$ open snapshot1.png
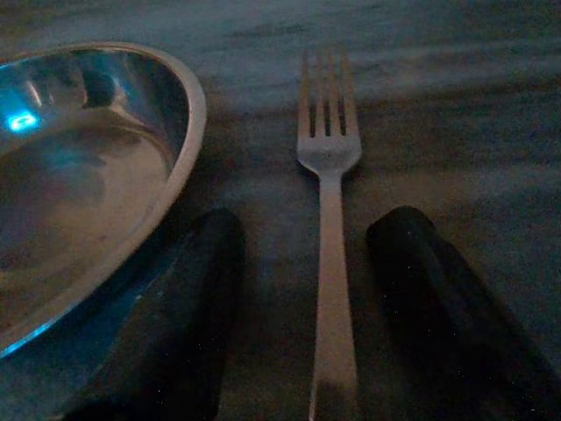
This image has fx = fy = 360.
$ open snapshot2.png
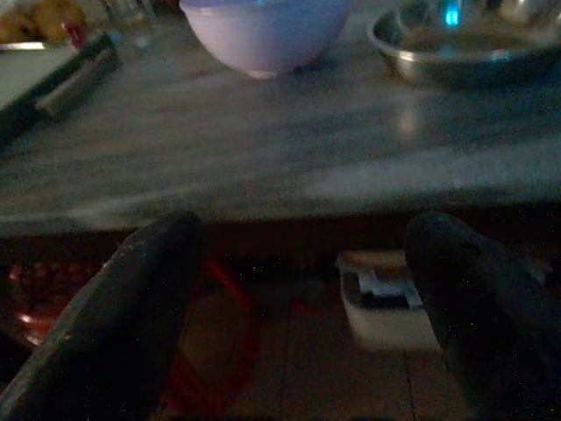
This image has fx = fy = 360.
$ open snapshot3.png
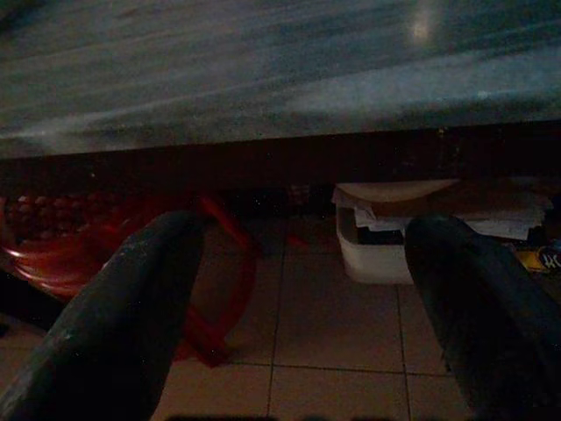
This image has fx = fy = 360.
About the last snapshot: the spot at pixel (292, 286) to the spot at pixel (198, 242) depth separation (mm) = 782
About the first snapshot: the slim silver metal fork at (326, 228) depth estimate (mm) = 103
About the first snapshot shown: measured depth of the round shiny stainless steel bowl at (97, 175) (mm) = 144
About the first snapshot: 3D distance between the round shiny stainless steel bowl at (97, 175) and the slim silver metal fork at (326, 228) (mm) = 99
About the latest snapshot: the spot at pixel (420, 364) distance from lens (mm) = 740
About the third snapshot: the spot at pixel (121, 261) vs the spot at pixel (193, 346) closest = spot at pixel (121, 261)
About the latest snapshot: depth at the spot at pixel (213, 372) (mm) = 787
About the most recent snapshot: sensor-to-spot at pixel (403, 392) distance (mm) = 714
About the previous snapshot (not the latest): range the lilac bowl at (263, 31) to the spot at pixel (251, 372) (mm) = 760
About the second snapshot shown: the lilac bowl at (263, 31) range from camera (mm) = 264
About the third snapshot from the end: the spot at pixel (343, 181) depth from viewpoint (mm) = 123
